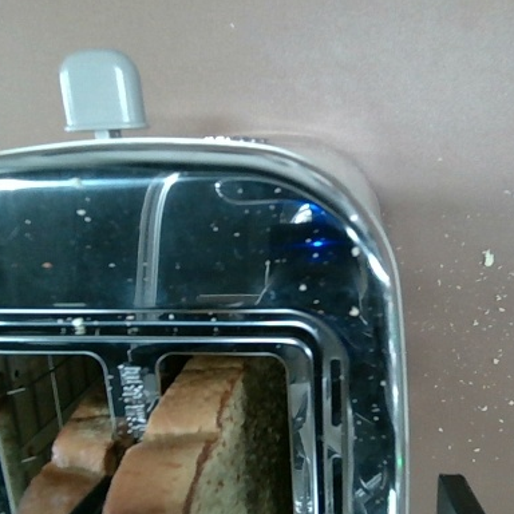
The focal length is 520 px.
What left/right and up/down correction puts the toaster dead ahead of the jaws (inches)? 2.3 in to the left, then 2.7 in up
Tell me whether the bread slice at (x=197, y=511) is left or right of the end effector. left
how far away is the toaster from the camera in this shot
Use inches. 5.3 in
